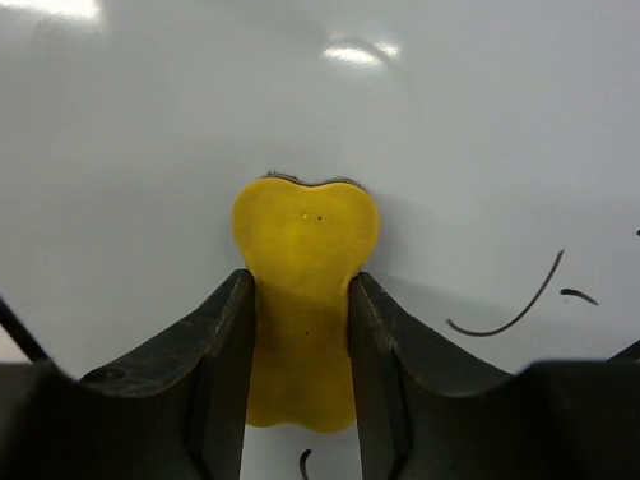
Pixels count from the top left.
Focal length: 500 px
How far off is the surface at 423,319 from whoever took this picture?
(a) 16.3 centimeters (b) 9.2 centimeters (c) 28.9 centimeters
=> (a) 16.3 centimeters
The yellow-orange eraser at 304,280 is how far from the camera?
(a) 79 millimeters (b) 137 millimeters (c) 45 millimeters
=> (b) 137 millimeters
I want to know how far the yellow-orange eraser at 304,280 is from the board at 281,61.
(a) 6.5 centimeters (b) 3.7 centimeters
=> (a) 6.5 centimeters
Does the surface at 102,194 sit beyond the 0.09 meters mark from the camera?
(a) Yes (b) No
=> (a) Yes
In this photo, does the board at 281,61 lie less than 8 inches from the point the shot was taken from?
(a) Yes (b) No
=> (a) Yes
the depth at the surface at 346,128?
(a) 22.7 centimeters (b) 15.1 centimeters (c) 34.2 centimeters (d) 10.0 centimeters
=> (b) 15.1 centimeters
